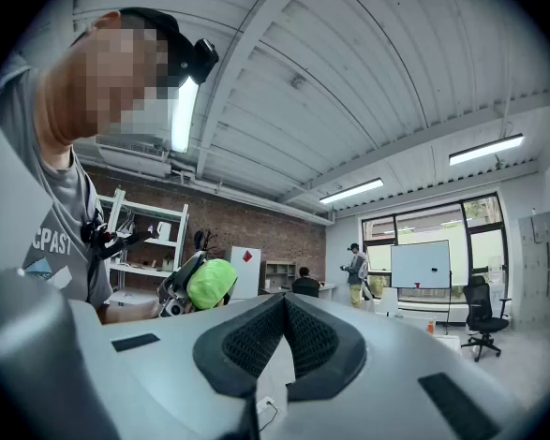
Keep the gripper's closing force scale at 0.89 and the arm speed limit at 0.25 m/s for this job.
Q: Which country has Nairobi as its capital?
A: Kenya
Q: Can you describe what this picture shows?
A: A wide-angle view of a bright room with a brick wall, shelves, a whiteboard and a few people, with a person close by on the left and dark gripper jaws at the bottom.
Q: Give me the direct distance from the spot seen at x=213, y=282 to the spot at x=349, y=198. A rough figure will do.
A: Approx. 363 cm
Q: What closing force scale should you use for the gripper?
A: The closing force scale should be 0.89.
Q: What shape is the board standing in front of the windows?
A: The board is rectangular.
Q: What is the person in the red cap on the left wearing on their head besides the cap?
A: The cap is black, not red; a small device is attached.
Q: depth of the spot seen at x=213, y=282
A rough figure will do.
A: Approx. 21 cm
